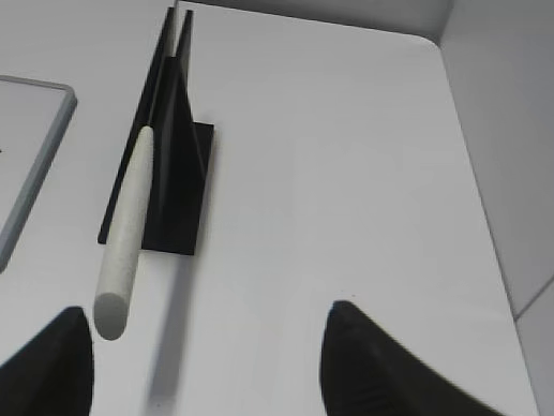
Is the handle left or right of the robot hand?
left
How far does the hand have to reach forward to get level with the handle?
15.7 cm
